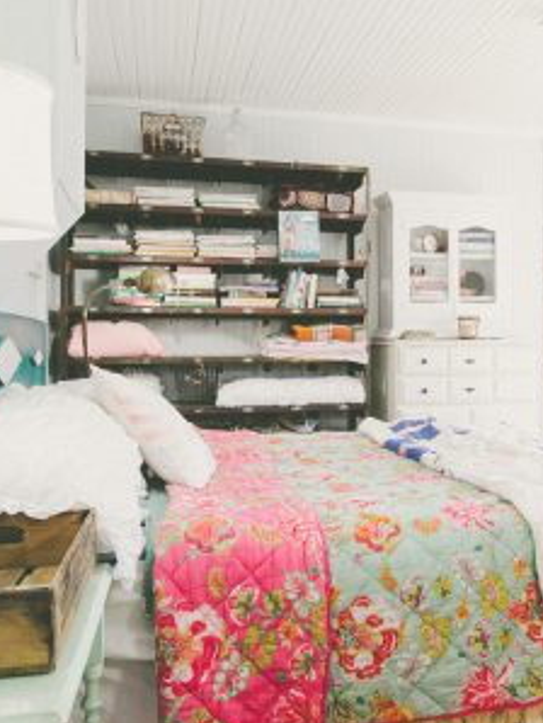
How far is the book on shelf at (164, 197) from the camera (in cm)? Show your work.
Edges: (133, 196), (195, 197)
Physical size: about 33.5 cm
Size in the image = sqrt((195 - 133)^2 + (197 - 196)^2) = 62 px
Focal length: about 760 px
Depth = focal length * physical size / size in the image = 760 * 33.5 / 62 = 410.6 cm
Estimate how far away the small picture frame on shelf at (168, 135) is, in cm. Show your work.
Edges: (140, 135), (204, 135)
Physical size: about 34.5 cm
Size in the image = 204 - 140 = 64 px
Depth = focal length * physical size / size in the image = 760 * 34.5 / 64 = 409.7 cm
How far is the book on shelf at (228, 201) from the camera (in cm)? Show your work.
Edges: (197, 199), (260, 204)
Physical size: about 34.9 cm
Size in the image = sqrt((260 - 197)^2 + (204 - 199)^2) = 63 px
Depth = focal length * physical size / size in the image = 760 * 34.9 / 63 = 421.0 cm
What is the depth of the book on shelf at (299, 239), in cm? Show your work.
Edges: (298, 209), (298, 263)
Physical size: about 29.7 cm
Size in the image = 263 - 209 = 54 px
Depth = focal length * physical size / size in the image = 760 * 29.7 / 54 = 418.0 cm
